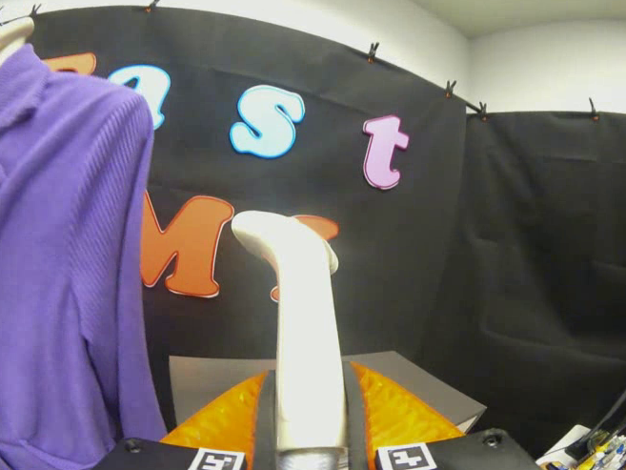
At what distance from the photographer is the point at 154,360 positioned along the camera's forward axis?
78.3cm

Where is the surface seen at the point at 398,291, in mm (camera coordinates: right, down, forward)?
(309, 231, 1078)

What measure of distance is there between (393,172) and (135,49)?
974mm

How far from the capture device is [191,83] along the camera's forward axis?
0.76 m

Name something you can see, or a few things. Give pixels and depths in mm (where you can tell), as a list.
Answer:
- garment steamer [299,337]: 127 mm
- grey board [431,389]: 569 mm
- purple garment [26,270]

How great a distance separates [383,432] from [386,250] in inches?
38.95

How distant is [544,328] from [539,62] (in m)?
1.90

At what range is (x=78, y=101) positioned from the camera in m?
0.15

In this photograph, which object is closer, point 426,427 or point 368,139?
point 426,427

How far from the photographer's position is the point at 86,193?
0.16 m

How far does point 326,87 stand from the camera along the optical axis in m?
0.91

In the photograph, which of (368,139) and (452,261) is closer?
(368,139)

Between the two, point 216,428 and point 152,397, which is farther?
point 152,397

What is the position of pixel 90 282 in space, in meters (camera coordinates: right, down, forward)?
(-0.145, 0.034, 0.164)

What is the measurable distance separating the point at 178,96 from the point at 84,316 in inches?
32.17

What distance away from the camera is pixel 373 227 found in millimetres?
1010

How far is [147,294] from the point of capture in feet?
2.52

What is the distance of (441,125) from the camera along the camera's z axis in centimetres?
108.0
